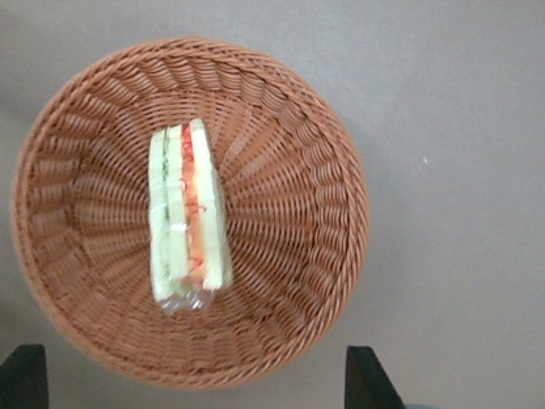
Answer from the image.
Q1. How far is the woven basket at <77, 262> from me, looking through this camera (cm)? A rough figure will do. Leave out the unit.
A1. 45

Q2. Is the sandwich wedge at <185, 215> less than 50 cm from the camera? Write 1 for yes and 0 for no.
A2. 1

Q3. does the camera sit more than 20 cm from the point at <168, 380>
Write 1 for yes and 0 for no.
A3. 1

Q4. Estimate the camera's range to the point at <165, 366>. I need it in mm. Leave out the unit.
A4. 443

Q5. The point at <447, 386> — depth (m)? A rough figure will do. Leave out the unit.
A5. 0.51

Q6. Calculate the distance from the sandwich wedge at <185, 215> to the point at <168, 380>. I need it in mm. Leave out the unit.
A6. 162

